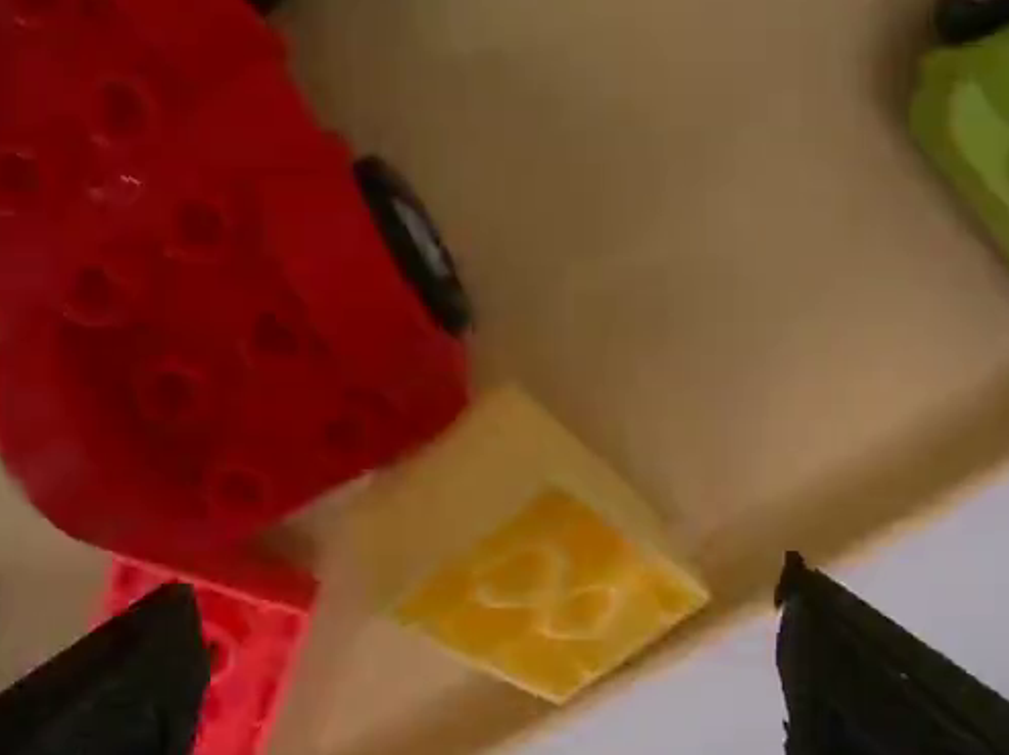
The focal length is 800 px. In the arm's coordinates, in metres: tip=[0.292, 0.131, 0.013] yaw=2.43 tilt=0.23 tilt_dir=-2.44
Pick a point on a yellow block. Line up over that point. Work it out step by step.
Yellow block: at (532, 580)
Where the gripper would land: (489, 562)
Offset right in the image ≈ 0.006 m
Offset up in the image ≈ -0.005 m
Image right, in the arm's axes = (cos(yaw), sin(yaw)) = (cos(2.43), sin(2.43)) = (-0.757, 0.653)
Image up, in the arm's axes = (-sin(yaw), cos(yaw)) = (-0.653, -0.757)
Move = offset right · image right + offset up · image up = 0.006 · (-0.757, 0.653) + (-0.005) · (-0.653, -0.757) = (-0.001, 0.008) m
Target = tip + move = (0.292, 0.131) + (-0.001, 0.008) = (0.291, 0.139) m
Distance to move = √((-0.001)² + 0.008²) = 0.008 m
Lined up before moving (within 0.02 m)? 0.008 < 0.02, so yes
